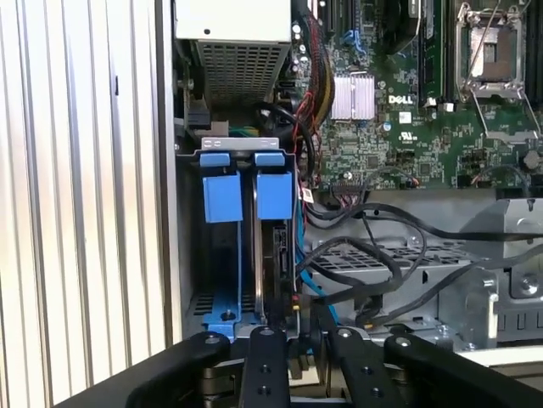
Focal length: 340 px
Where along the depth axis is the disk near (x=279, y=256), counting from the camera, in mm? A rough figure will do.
202
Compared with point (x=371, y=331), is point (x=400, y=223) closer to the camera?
No.
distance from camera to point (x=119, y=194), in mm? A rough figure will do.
336
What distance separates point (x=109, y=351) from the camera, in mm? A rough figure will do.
334
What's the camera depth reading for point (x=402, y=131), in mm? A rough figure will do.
347
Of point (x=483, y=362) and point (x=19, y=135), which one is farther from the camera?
point (x=19, y=135)
